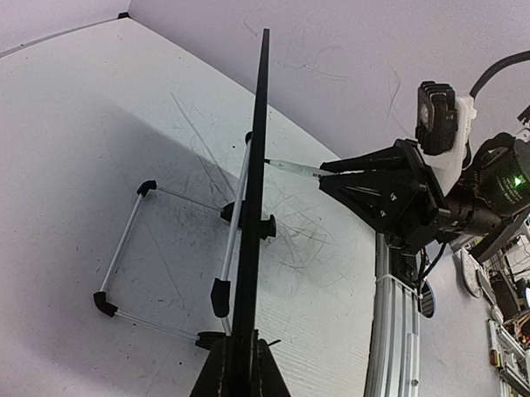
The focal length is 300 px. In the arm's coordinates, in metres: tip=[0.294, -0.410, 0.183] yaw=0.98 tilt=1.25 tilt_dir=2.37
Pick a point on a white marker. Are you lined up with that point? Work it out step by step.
White marker: pixel (305, 170)
Going straight down, the gripper lands at: (144, 387)
Offset right in the image ≈ 0.076 m
Offset up in the image ≈ 0.160 m
Image right, in the arm's axes = (cos(yaw), sin(yaw)) = (cos(0.98), sin(0.98)) = (0.557, 0.830)
Image up, in the arm's axes = (-sin(yaw), cos(yaw)) = (-0.830, 0.557)
Move = offset right * image right + offset up * image up = 0.076 * (0.557, 0.830) + 0.160 * (-0.830, 0.557) = (-0.090, 0.152) m
Target = tip + move = (0.294, -0.410) + (-0.090, 0.152) = (0.204, -0.258) m
Length of the move = sqrt((-0.090)^2 + 0.152^2) = 0.177 m
Lined up (within 0.02 m)? 0.177 >= 0.02, so no
